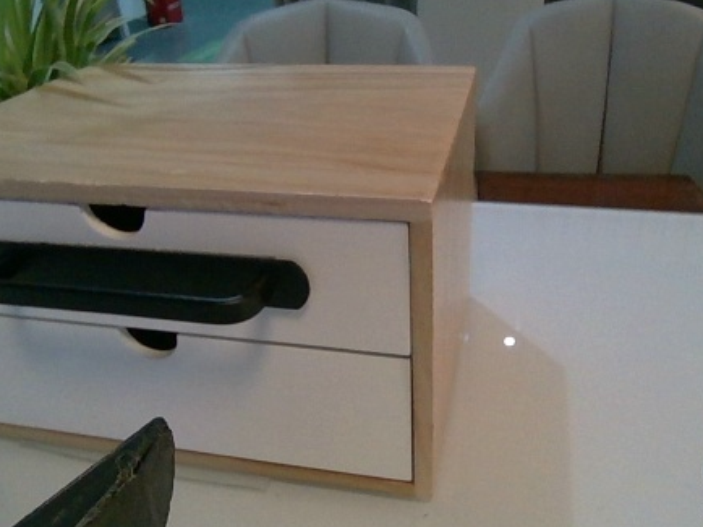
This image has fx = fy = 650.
Under 14 cm from the camera, the drawer near <355, 263>? True or false?
=> False
Under 70 cm from the camera, the point at <272, 344>? True or false?
=> True
Under 22 cm from the camera, the point at <89, 229>? True or false?
=> False
Under 67 cm from the camera, the point at <676, 161>? True or false?
=> False
Under 20 cm from the camera, the point at <130, 300>? True or false?
=> False
Under 23 cm from the camera, the point at <133, 149>? True or false?
=> False
The point at <362, 446> is how far from the camera? Use a full sentence.
=> The point at <362, 446> appears at a camera distance of 39.3 cm.
How far is the point at <337, 440> from where the picture was taken? Use a full sentence.
=> The point at <337, 440> lies at roughly 39.5 cm from the camera.
